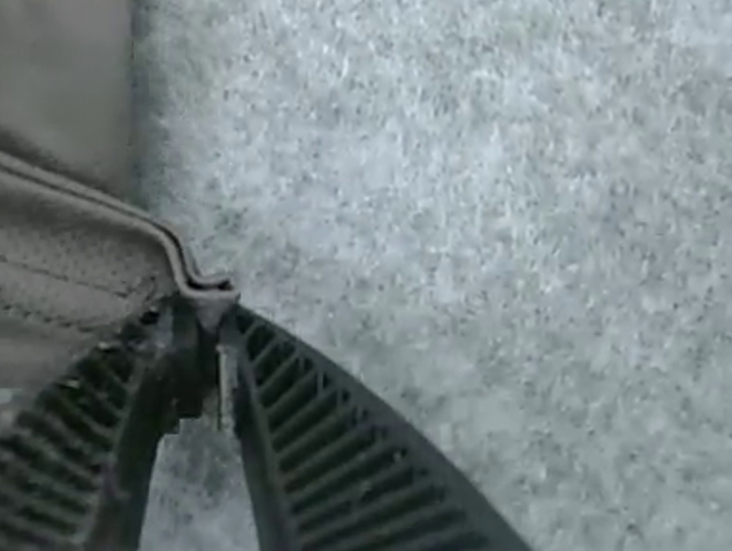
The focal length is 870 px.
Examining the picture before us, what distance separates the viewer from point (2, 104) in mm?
142

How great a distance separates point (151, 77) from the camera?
168 mm

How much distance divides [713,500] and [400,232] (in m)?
0.08

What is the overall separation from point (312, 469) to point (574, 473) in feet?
0.31

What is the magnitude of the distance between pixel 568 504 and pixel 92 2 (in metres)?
0.13

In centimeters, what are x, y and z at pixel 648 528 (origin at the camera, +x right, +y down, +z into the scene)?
(5.5, 4.9, 18.4)

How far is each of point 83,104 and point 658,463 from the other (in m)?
0.13

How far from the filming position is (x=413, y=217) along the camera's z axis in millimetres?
176

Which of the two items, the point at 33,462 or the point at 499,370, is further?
the point at 499,370

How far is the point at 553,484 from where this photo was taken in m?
0.18

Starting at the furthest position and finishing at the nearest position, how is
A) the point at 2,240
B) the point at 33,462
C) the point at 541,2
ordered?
1. the point at 541,2
2. the point at 2,240
3. the point at 33,462

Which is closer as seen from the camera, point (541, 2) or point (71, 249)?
point (71, 249)

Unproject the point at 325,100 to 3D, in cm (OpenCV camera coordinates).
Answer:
(-0.8, -3.5, 17.3)

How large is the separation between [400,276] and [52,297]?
0.07 metres

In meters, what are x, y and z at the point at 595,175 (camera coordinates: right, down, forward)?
(0.046, -0.021, 0.183)

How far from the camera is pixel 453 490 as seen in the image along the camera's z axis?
0.323 ft

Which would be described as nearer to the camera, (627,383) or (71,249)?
(71,249)

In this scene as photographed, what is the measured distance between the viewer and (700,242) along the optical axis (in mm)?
187

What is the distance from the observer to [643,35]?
0.611ft

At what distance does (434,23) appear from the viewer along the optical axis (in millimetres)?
178

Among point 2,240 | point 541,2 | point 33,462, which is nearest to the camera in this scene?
point 33,462

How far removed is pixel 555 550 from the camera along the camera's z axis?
180 mm

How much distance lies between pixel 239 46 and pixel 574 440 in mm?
103
